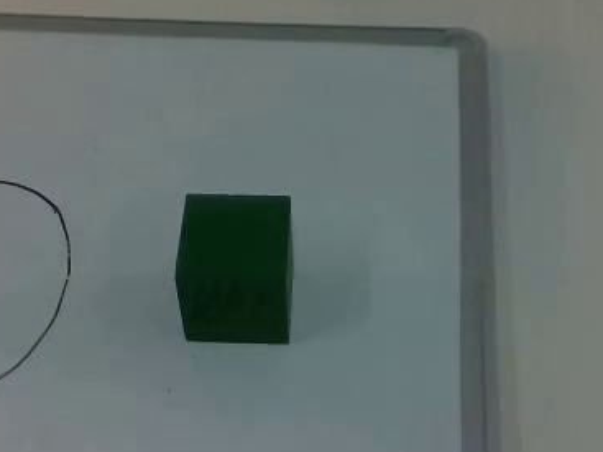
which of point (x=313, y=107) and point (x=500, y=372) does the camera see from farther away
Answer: point (x=313, y=107)
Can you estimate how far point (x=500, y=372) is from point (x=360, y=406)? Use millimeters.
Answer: 67 mm
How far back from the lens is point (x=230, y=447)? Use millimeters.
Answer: 427 mm
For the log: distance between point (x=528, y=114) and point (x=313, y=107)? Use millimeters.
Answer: 122 mm
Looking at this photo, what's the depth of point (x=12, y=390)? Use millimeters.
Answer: 452 mm
